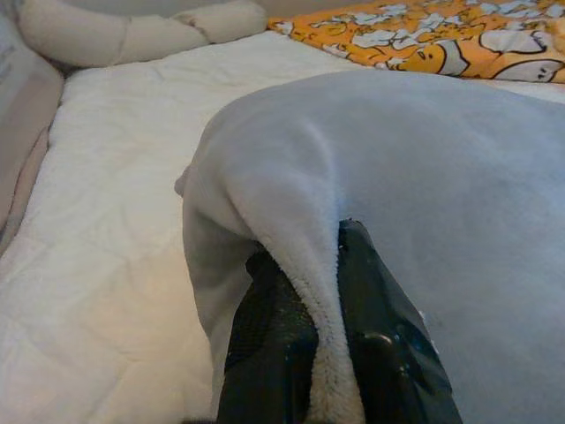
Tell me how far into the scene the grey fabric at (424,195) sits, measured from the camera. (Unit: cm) 11.2 cm
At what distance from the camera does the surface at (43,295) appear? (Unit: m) 0.390 m
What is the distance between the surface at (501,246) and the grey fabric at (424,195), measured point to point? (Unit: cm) 2.6 cm
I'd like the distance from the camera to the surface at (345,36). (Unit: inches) 43.5 in
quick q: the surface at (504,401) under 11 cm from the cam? yes
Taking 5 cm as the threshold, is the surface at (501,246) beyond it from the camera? yes
